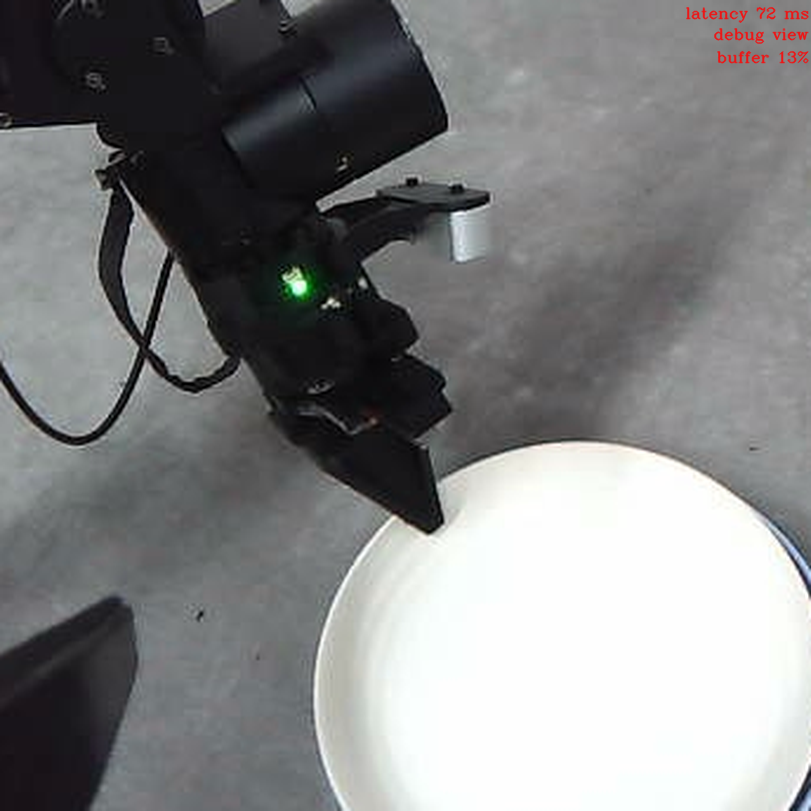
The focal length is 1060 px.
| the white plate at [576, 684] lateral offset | 22 millimetres right. |
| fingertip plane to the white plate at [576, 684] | 268 millimetres. |
